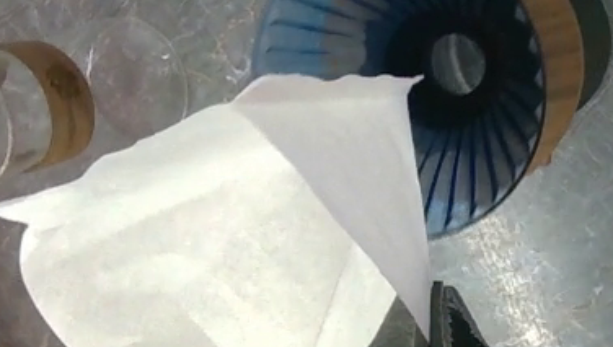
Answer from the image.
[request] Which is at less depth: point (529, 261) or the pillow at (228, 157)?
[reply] I don't see a pillow.
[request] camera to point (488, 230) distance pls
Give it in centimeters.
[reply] The depth is 41.4 centimeters.
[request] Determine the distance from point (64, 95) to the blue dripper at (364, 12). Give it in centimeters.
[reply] I get 23.2 centimeters.
